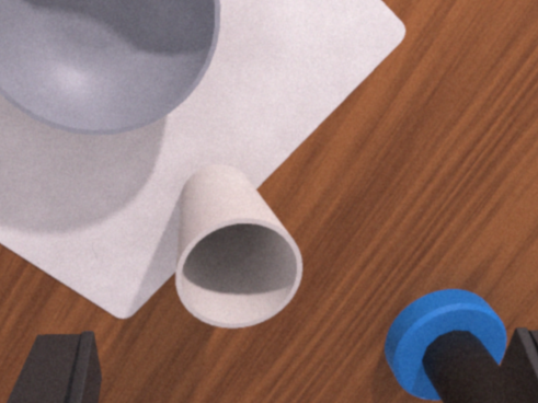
The straight-line distance between the gripper tips and the bowl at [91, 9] is 30.7 centimeters.
The left/right gap between the gripper fingers and the cup measures 0.8 centimeters to the left.
The camera is separated from the point at [443, 239] by 49.4 centimeters.
The Euclidean distance from the gripper fingertips to the point at [36, 203] is 34.3 centimeters.
